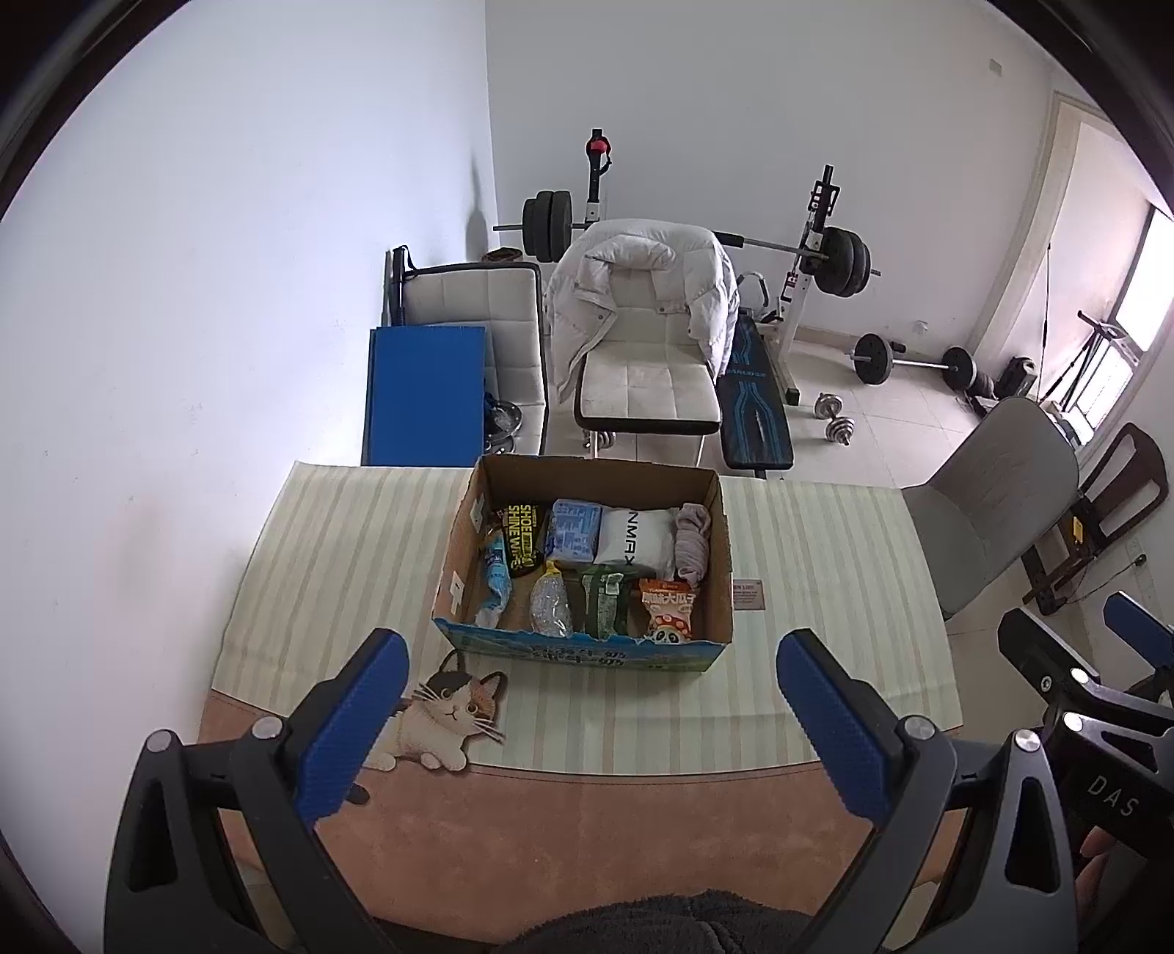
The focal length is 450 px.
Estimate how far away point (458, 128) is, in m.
1.195
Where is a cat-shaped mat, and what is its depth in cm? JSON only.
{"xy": [441, 716], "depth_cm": 49.5}
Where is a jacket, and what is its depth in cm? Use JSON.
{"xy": [707, 285], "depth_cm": 127.6}
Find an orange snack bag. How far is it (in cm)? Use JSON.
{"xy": [666, 610], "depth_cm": 55.0}
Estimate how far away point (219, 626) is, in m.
0.513
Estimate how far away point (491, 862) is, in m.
0.384
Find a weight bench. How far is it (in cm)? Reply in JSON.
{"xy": [756, 412], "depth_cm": 170.2}
